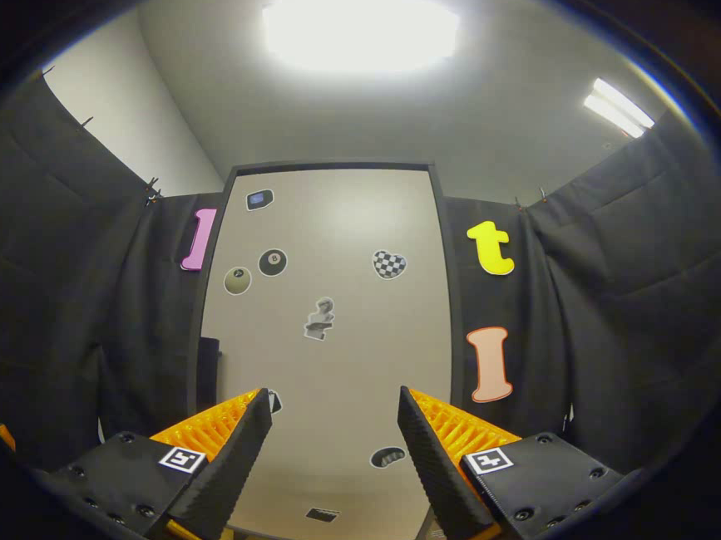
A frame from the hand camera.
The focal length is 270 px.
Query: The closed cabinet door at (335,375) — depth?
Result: Approx. 32.0 cm
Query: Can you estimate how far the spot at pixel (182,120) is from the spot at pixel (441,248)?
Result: Approx. 258.4 cm
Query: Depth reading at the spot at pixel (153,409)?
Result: Approx. 60.7 cm
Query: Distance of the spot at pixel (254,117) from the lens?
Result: Approx. 177.4 cm
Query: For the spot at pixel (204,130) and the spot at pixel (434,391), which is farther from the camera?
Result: The spot at pixel (204,130)
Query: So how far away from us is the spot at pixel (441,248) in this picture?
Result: Approx. 38.9 cm
